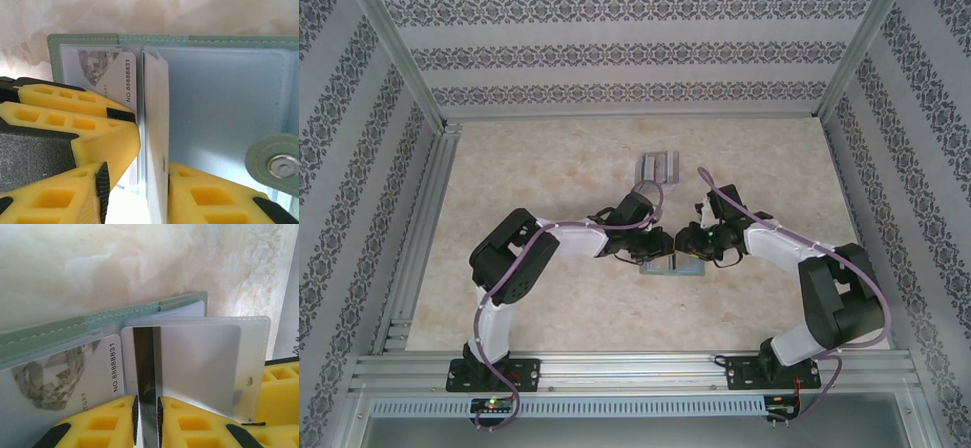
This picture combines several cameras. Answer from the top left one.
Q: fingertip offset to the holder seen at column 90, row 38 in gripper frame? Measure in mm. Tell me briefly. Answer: Move the gripper 27 mm left, 35 mm up and 78 mm forward.
